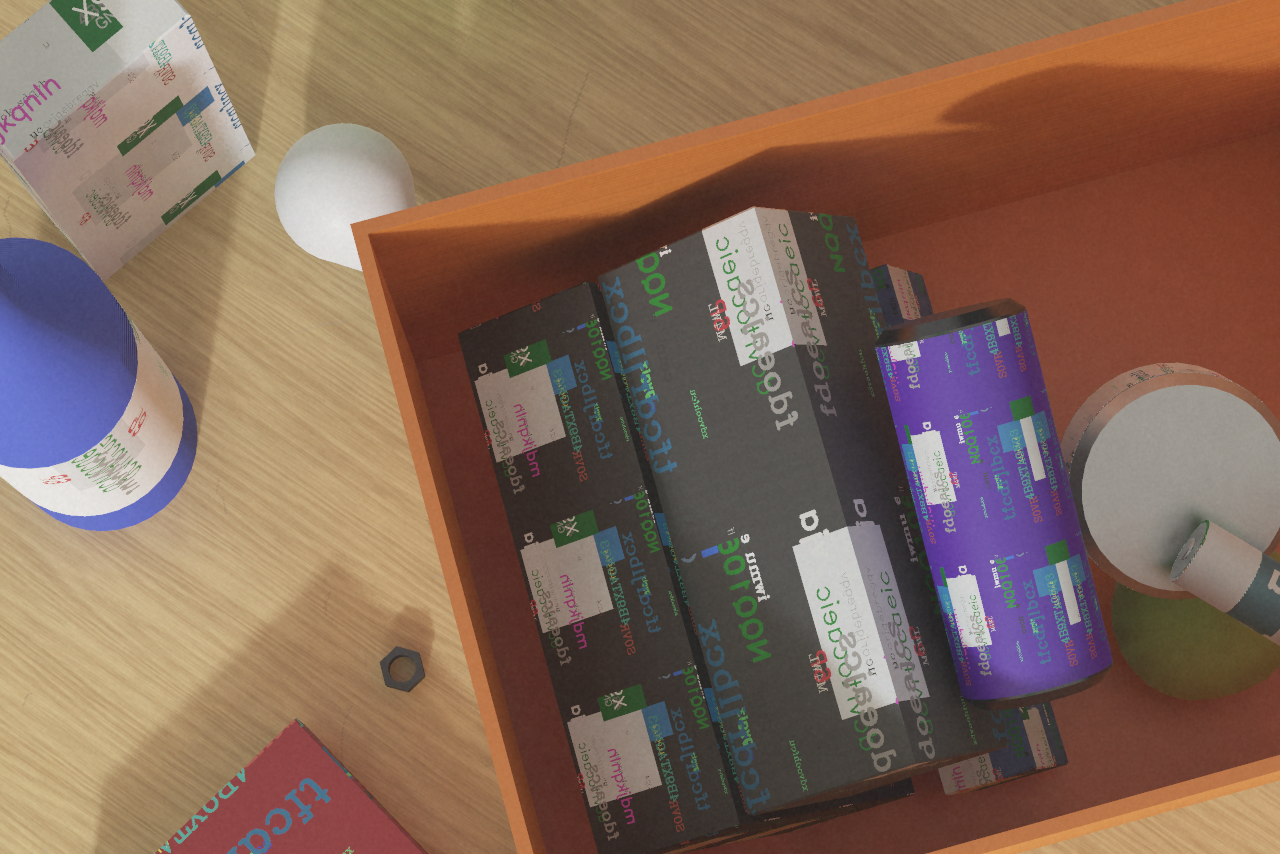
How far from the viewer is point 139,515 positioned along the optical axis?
124.5 cm

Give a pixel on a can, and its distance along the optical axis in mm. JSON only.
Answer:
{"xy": [1170, 470], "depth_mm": 1139}

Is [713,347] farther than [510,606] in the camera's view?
No

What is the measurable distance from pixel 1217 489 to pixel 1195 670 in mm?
81

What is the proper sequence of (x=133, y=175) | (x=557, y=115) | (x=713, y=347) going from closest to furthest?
(x=713, y=347), (x=133, y=175), (x=557, y=115)

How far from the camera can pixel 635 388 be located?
1103 millimetres

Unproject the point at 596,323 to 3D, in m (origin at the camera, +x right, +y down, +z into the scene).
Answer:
(-0.015, -0.037, 1.102)

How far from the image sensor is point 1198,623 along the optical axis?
3.857ft

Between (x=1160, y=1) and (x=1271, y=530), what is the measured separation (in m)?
0.264

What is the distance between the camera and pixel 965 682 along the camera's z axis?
106.1 cm

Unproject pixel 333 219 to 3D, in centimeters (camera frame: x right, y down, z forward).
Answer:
(-12.1, -8.2, 122.9)

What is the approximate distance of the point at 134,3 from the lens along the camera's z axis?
110.3cm

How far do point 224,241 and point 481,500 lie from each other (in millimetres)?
152

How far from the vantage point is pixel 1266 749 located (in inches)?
48.71

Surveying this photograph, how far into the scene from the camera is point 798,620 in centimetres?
106.5

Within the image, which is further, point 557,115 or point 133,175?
point 557,115

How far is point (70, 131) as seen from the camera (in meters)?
1.110

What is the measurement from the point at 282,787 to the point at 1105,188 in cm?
41.4
